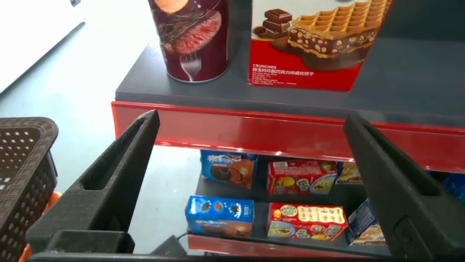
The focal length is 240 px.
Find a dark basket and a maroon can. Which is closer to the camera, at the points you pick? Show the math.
Dark basket: at (27, 134), depth ≈ 28.2 cm
Maroon can: at (191, 20), depth ≈ 19.3 cm
Compare the depths: 19.3 < 28.2
Answer: maroon can
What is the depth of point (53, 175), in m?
0.30
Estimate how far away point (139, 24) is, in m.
2.00
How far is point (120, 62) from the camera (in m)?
1.70
